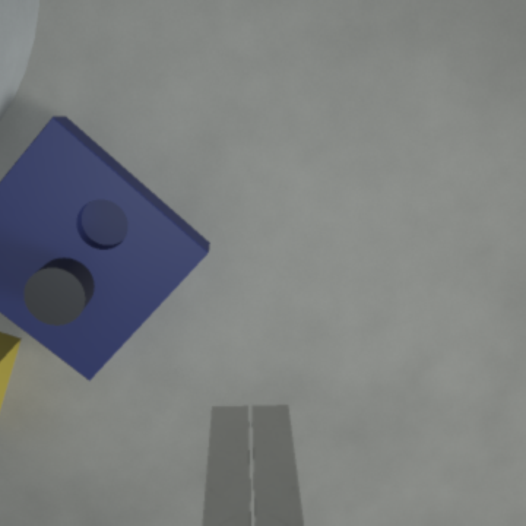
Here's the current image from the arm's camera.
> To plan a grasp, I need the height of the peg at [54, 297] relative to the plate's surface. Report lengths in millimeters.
16 mm
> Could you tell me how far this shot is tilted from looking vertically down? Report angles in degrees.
16°
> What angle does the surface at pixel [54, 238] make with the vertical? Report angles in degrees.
90°
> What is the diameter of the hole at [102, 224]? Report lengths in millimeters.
21 mm
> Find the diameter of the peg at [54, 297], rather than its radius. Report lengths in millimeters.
24 mm
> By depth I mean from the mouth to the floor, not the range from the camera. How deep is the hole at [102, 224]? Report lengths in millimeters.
9 mm
